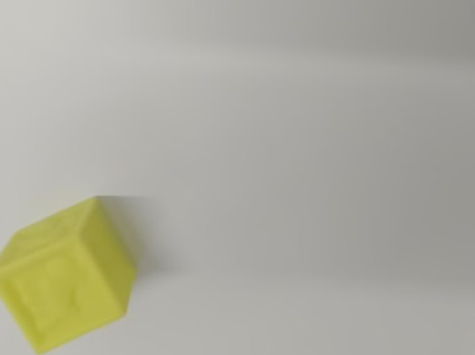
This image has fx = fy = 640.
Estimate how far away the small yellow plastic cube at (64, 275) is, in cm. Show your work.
True size ≈ 7.2 cm
Edges: (7, 305), (124, 246)
Size in the image = √((124 − 7)² + (305 − 246)²) = 131 px
Depth = focal length × true size ÷ size in the image = 640 × 7.2 ÷ 131 = 35.2 cm
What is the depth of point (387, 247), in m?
0.397
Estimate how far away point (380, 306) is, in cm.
40.8
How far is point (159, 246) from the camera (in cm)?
39.2
